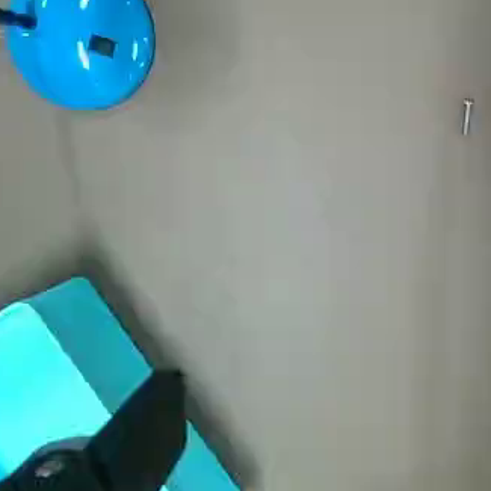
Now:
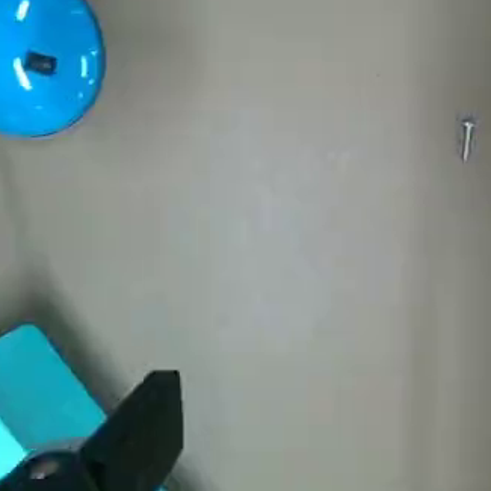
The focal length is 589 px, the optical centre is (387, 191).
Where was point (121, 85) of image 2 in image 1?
[169, 66]
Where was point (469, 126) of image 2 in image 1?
[468, 104]
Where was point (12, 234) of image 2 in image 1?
[69, 198]
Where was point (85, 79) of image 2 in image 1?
[136, 62]
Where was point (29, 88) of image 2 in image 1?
[88, 68]
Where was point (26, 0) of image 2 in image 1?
out of view
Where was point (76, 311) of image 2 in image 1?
[122, 267]
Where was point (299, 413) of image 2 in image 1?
[318, 361]
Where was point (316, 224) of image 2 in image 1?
[336, 191]
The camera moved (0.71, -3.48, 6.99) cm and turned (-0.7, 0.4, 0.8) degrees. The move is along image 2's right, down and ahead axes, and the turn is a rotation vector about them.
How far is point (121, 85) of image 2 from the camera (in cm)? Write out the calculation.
Same point in image 1: (169, 66)
Lens distortion: small
With the camera's turn undone = (169, 66) rotated by (0.7, -0.4, -0.8) degrees = (162, 61)
Parallax in x = 162 - 121 = 41 px
Pixels from centre = 162 - 387 = -225 px
Depth = (focal length × move right - pixels from centre × move ahead) / parallax = (589 × 0.71 - (-225) × 6.99) / 41 = (418.19 - (-1572.75)) / 41 = 1990.94 / 41 = 48.6 cm
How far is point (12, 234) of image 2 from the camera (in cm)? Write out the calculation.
Same point in image 1: (69, 198)
Lens distortion: small
With the camera's turn undone = (69, 198) rotated by (0.7, -0.4, -0.8) degrees = (64, 195)
Parallax in x = 64 - 12 = 52 px
Pixels from centre = 64 - 387 = -323 px
Depth = (focal length × move right - pixels from centre × move ahead) / parallax = (589 × 0.71 - (-323) × 6.99) / 52 = (418.19 - (-2257.77)) / 52 = 2675.96 / 52 = 51.5 cm
